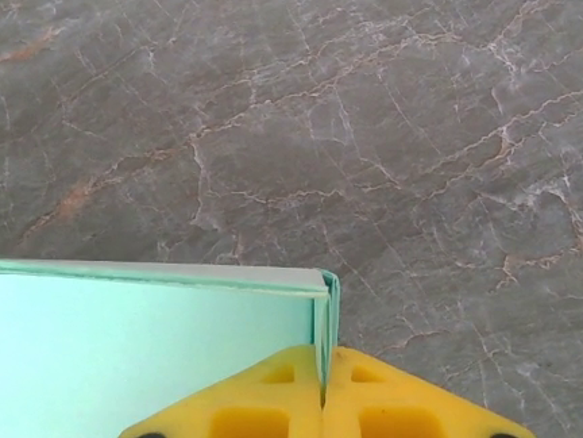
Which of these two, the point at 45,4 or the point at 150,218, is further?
the point at 45,4

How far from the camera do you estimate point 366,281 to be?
0.211 meters

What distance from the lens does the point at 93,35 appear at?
0.283 metres

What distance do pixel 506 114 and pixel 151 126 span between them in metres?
0.165

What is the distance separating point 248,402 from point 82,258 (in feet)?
0.612

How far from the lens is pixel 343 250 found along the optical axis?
21.7 centimetres

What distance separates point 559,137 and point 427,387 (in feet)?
0.575

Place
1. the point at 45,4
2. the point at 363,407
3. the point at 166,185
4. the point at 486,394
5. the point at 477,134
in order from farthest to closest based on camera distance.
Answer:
the point at 45,4, the point at 166,185, the point at 477,134, the point at 486,394, the point at 363,407

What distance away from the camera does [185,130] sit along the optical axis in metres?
0.252

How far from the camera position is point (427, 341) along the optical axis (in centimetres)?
20.0

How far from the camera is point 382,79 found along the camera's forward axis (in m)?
0.239

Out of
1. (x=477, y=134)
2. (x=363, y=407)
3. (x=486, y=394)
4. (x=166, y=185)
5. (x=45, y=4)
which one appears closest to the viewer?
(x=363, y=407)

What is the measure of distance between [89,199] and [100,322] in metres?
0.141

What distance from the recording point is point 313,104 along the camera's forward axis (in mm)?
242

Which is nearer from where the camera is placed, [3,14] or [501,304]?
[501,304]

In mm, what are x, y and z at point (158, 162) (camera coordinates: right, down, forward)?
(-62, -26, 248)

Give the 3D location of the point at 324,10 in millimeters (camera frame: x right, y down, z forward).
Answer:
(17, -105, 259)

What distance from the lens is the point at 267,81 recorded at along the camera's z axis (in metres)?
0.252

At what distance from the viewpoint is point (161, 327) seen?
0.120 meters

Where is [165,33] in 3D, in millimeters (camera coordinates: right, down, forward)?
(-66, -97, 274)

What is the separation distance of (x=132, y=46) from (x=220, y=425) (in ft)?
0.803

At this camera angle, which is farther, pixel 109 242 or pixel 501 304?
pixel 109 242

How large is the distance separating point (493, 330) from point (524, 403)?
0.026 m
